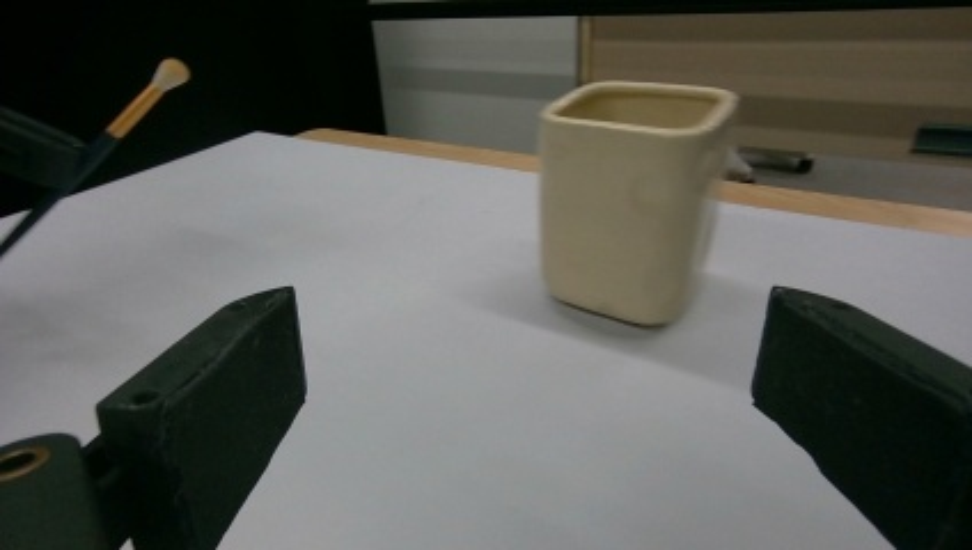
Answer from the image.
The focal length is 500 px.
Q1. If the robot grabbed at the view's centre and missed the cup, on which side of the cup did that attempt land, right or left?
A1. Left

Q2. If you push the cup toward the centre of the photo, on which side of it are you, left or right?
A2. Right

